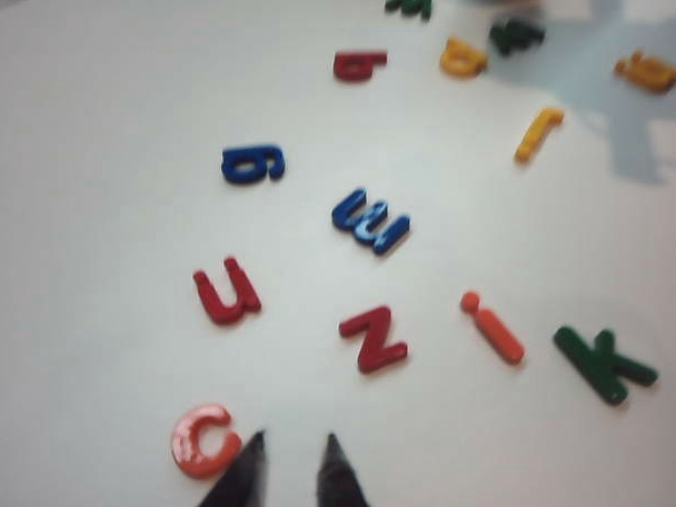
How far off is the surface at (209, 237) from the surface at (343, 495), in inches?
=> Best guess: 6.9 in.
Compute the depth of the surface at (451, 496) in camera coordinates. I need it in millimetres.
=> Its depth is about 163 mm.
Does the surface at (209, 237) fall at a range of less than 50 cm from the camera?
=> yep
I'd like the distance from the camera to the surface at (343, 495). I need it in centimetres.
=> That's 7.9 cm.
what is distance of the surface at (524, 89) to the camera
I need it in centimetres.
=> Looks like 28.5 cm.
